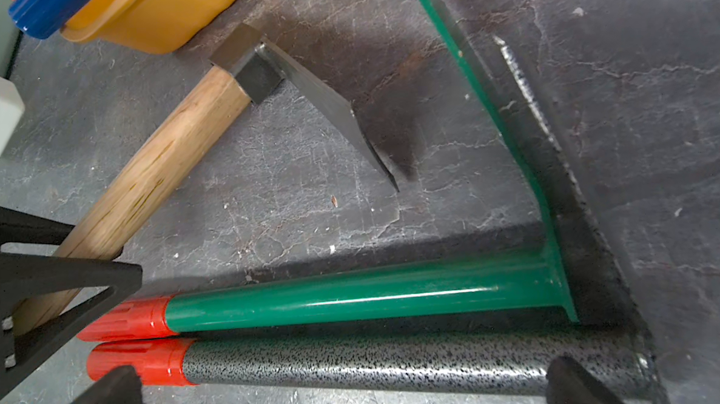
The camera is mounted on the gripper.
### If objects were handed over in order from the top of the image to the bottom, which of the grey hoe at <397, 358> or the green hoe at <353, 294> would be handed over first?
the green hoe

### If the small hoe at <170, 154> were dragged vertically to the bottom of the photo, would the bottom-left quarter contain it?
yes

